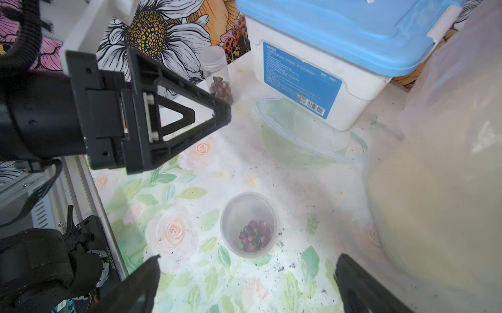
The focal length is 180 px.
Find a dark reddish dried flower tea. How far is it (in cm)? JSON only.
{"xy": [255, 236], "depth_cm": 31.8}
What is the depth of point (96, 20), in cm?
12.1
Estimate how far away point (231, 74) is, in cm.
49.5
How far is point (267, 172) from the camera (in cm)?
36.7
